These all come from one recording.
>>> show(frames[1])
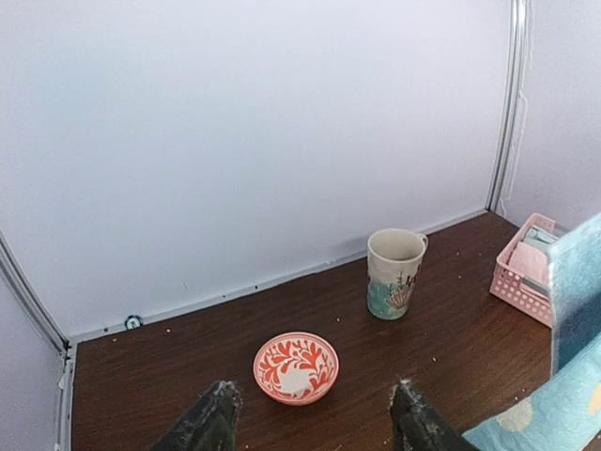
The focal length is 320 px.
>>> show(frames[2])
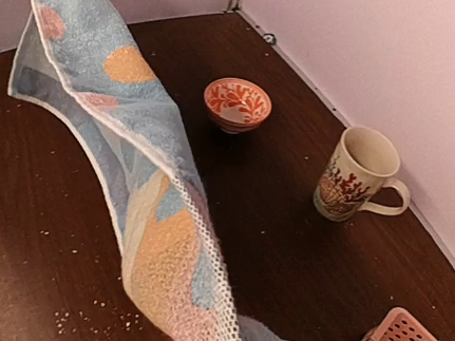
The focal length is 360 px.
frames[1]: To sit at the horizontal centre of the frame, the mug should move left.
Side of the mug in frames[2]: right.
